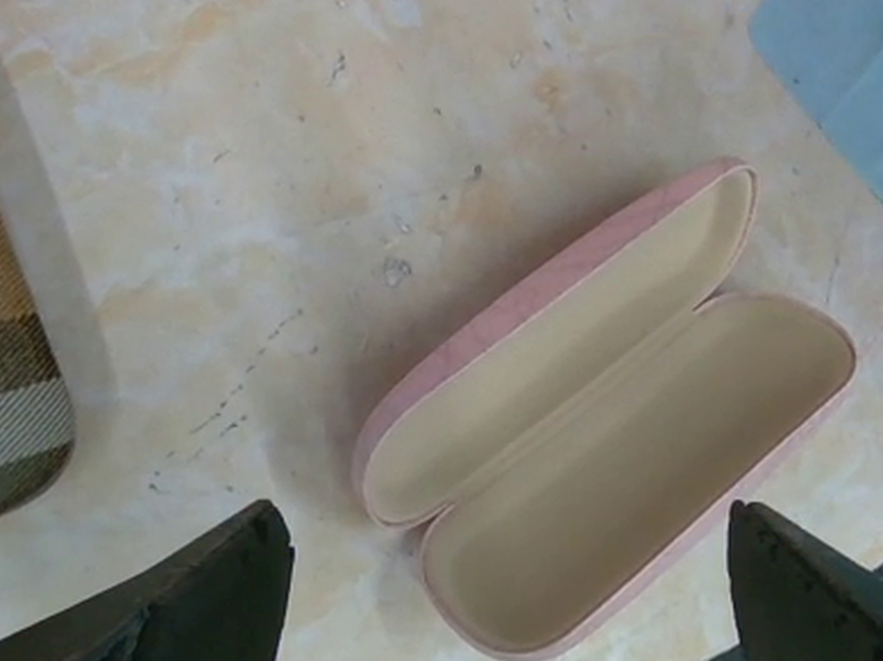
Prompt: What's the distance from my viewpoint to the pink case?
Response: 29.9 centimeters

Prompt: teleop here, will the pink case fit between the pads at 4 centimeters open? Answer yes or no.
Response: no

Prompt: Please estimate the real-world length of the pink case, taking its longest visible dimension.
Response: 14.9 centimeters

